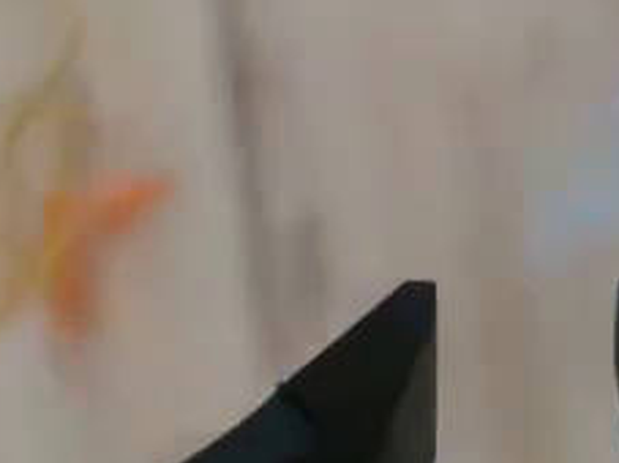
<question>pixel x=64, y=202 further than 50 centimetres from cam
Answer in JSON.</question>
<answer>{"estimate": false}</answer>
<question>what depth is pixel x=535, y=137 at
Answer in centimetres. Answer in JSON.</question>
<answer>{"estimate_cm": 26.7}</answer>
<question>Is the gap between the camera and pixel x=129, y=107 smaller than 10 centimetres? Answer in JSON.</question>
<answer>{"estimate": false}</answer>
